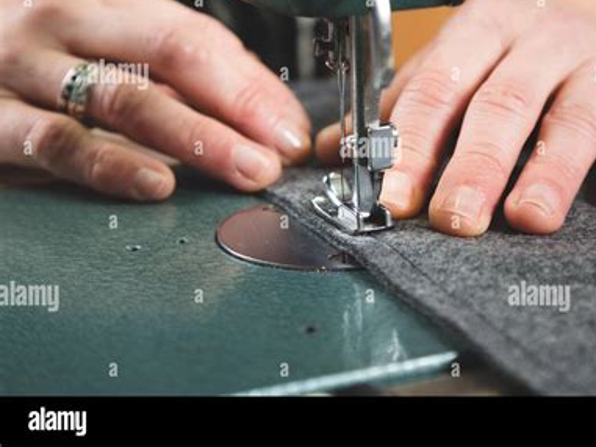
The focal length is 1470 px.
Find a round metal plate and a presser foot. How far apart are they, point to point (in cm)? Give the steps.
Round metal plate: pixel (277, 241), depth ~ 45.5 cm
Presser foot: pixel (346, 211), depth ~ 45.3 cm
Gap in the image plane ~ 2.3 cm
Depth gap = 45.5 - 45.3 = 0.2 cm
Straight-line distance = sqrt(gap in the image plane**2 + depth gap**2) = sqrt(2.3**2 + 0.2**2) = 2.3 cm
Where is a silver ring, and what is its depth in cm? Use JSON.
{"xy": [77, 89], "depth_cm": 52.2}
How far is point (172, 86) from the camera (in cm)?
53.3
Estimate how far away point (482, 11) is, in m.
0.53
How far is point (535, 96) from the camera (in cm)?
49.7
